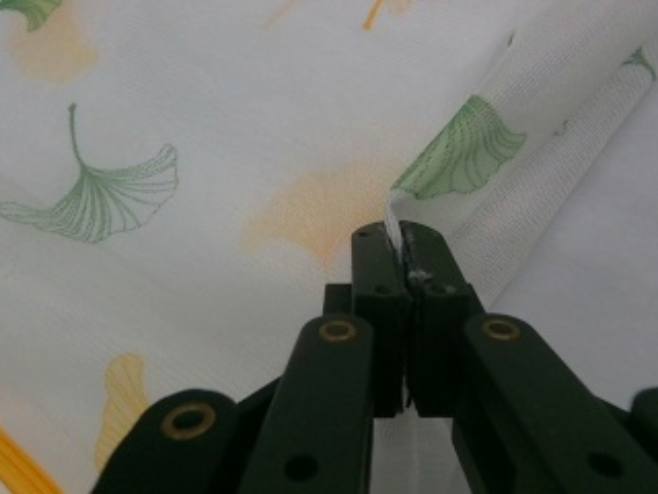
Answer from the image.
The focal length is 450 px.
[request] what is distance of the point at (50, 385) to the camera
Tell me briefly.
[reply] Close to 15.1 centimetres.
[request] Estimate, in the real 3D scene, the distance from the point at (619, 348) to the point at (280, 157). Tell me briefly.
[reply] 12.2 centimetres
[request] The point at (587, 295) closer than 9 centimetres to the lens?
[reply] Nope
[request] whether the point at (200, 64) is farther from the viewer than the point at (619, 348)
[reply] Yep
